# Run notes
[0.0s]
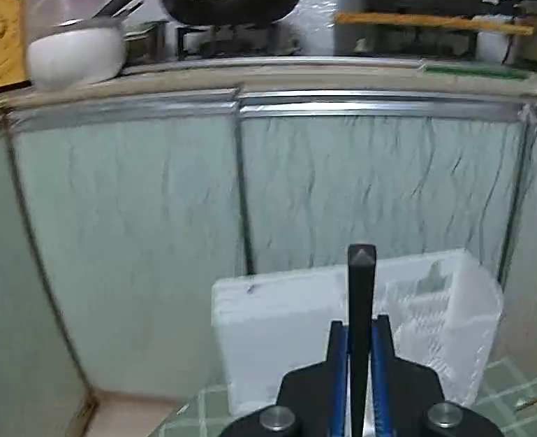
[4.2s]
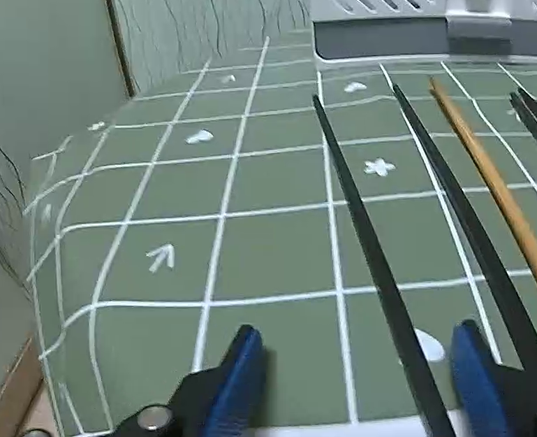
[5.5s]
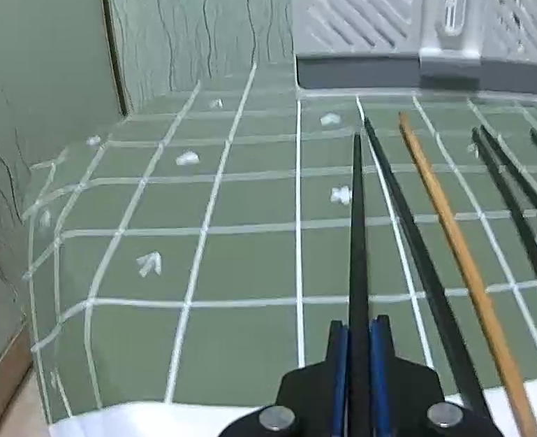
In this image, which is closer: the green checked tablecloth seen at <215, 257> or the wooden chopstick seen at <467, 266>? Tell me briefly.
The wooden chopstick.
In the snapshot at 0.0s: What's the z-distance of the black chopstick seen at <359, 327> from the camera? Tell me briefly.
Around 0.109 m.
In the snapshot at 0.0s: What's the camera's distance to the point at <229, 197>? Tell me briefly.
Close to 0.692 m.
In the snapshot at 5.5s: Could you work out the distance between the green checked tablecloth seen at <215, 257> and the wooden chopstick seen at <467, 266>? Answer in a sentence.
They're about 0.117 m apart.
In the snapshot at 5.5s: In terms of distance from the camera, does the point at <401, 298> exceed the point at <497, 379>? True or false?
True.
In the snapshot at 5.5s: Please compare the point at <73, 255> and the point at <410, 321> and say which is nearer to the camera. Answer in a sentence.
It looks like the point at <410, 321> is nearer.
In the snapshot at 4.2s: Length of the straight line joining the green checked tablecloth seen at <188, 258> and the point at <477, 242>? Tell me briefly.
About 0.116 m apart.
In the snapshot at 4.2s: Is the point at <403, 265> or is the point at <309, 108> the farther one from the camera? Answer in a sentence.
The point at <309, 108> sits farther back.
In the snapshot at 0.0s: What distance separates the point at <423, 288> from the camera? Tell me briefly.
About 0.396 m.
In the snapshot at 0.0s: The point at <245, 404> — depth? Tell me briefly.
0.334 m, roughly.
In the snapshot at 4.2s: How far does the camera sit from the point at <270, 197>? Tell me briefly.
0.198 m from the camera.
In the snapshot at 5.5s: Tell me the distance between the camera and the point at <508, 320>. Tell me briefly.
About 0.156 m.
